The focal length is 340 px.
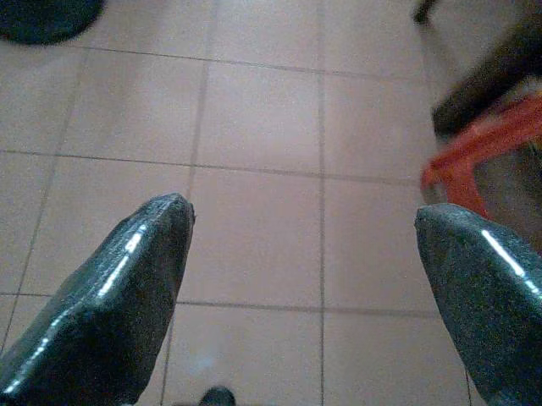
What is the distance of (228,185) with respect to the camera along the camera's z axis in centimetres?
77.8

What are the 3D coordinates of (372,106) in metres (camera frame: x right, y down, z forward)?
(0.258, -0.237, 0.884)

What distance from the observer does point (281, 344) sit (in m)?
0.674

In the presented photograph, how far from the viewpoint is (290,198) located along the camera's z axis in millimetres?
784

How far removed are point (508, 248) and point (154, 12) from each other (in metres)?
1.082

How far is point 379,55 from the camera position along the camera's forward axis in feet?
3.089

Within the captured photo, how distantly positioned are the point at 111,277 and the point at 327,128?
83.1 centimetres

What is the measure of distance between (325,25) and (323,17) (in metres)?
0.032

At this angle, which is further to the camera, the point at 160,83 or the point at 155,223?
the point at 160,83

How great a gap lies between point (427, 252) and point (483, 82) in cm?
86.4

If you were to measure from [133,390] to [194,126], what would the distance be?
80.4 cm

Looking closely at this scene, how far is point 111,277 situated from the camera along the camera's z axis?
62mm

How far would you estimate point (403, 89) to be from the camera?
0.910 meters

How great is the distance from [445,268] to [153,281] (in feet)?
0.222

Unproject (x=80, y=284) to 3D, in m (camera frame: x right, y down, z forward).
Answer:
(-0.034, 0.015, 0.061)

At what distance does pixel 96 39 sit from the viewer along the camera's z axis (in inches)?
35.51

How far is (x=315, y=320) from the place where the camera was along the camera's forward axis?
0.694m

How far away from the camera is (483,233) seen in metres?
0.074

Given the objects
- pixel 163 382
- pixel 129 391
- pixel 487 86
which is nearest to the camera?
pixel 129 391

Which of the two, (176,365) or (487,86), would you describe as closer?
(176,365)

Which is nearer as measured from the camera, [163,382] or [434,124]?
[163,382]

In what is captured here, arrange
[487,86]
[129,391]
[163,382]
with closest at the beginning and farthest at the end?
[129,391] → [163,382] → [487,86]

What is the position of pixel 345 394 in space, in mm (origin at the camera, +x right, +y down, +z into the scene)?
(141, 373, 658)
